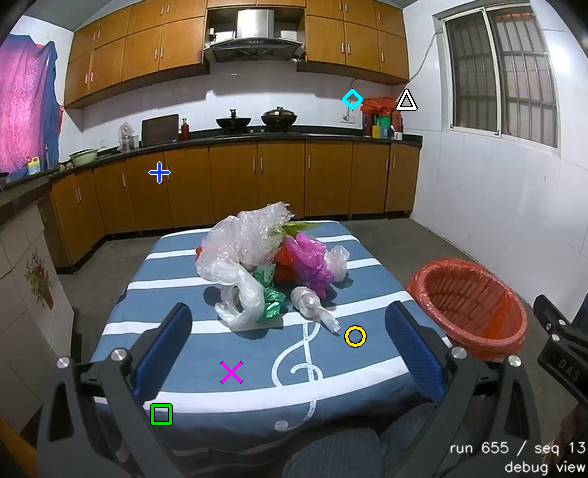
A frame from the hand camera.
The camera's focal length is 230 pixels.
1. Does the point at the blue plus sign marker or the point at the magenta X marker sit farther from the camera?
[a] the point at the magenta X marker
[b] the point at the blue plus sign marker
b
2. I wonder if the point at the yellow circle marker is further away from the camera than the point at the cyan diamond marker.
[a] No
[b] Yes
a
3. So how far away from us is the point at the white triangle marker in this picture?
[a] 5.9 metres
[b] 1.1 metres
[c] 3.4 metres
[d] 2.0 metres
d
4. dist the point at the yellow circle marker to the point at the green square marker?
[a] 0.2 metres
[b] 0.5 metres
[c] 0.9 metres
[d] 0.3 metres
d
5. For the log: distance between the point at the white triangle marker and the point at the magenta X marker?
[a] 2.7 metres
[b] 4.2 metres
a
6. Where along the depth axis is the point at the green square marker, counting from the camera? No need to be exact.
0.2 metres
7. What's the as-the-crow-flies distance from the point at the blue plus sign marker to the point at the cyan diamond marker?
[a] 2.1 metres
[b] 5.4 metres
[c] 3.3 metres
a
